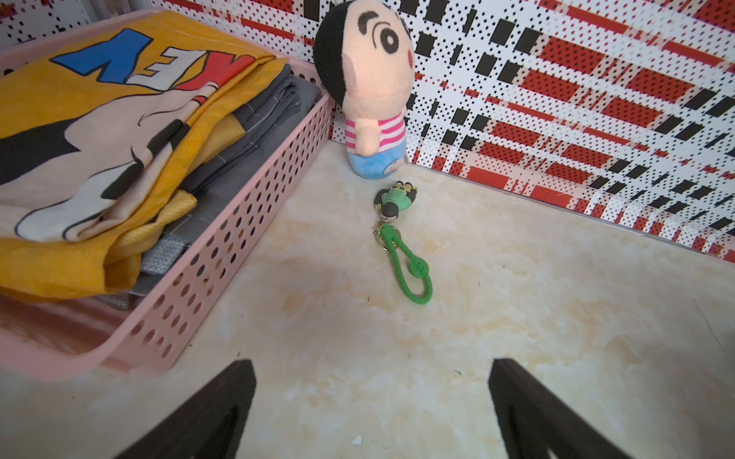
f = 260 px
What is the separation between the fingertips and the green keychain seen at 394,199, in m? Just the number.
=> 0.232
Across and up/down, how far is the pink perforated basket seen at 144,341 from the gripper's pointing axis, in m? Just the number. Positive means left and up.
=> 0.130, -0.034
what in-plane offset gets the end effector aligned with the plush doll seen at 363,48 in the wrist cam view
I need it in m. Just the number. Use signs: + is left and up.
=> 0.007, 0.117
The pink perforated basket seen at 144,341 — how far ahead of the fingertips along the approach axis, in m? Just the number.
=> 0.041
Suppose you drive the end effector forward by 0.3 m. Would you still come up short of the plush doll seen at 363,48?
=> No
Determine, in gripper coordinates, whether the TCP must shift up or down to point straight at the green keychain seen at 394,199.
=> down
